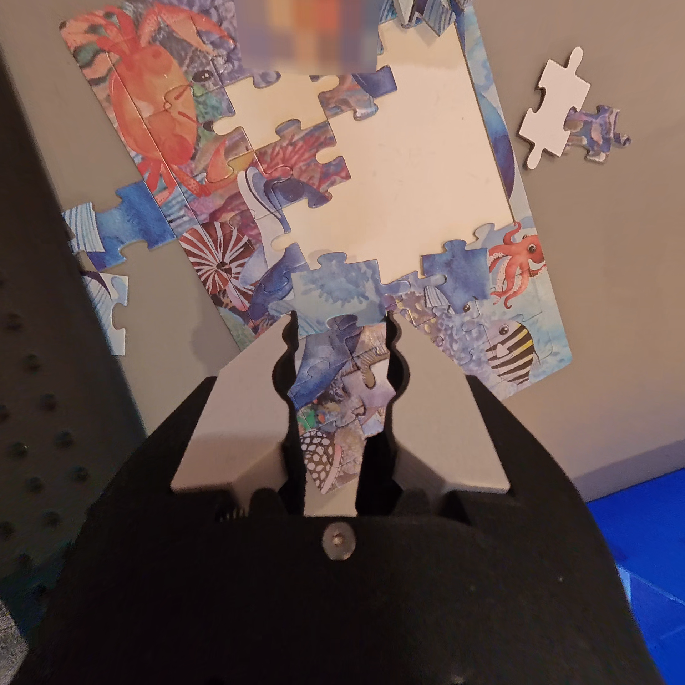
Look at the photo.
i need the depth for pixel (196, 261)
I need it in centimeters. 16.9 cm
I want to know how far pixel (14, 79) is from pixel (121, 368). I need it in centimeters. 15.2 cm
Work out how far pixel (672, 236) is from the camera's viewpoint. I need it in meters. 0.218 m
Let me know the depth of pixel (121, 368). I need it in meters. 0.172 m
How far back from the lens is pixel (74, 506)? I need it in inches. 6.3 in
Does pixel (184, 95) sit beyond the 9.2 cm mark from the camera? Yep
